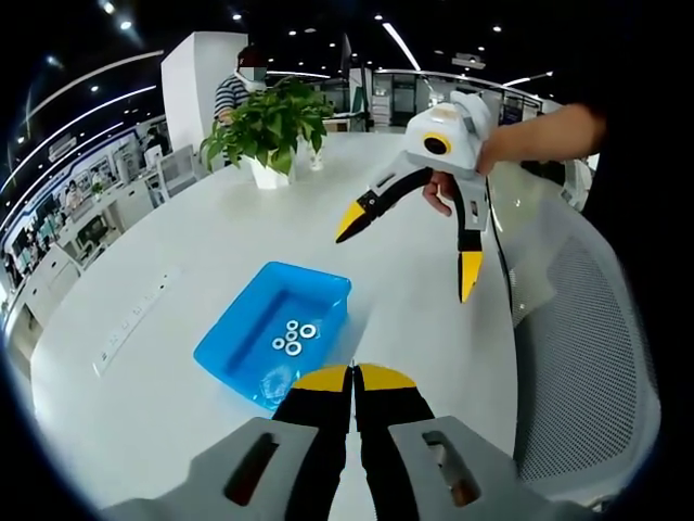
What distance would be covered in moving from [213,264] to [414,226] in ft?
1.340

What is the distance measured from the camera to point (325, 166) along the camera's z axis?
81.6 cm

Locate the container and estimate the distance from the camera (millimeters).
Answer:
(251,347), 250 millimeters

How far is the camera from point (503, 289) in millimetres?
304

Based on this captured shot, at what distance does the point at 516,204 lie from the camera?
2340mm

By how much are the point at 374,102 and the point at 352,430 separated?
22.193 ft

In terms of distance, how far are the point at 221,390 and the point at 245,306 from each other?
0.361 ft

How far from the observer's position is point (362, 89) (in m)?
1.462

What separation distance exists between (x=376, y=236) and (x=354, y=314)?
18.4cm

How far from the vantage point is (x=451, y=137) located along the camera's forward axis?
0.164m

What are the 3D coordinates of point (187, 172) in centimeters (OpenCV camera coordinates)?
(-177.0, -95.9, 186.5)

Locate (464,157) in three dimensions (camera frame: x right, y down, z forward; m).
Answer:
(0.104, -0.095, 0.177)

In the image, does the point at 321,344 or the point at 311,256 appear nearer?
the point at 321,344

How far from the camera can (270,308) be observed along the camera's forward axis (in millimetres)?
296

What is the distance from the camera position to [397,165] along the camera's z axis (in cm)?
23.9

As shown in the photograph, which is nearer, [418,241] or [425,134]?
[425,134]

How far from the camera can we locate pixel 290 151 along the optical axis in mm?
541

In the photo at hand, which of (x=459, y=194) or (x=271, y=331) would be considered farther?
(x=271, y=331)
